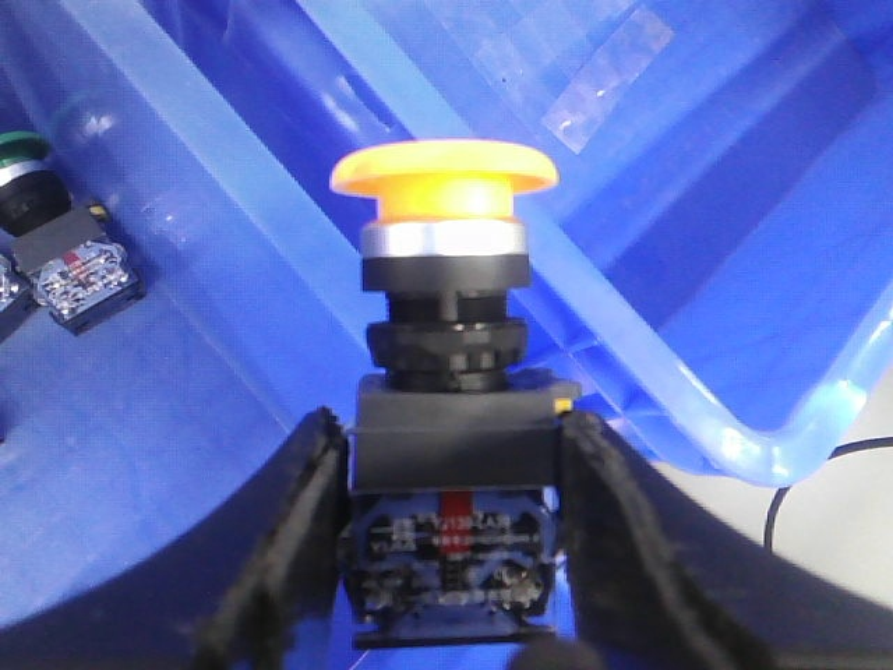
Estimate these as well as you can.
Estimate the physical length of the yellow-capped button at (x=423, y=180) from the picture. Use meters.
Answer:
Somewhere around 0.036 meters.
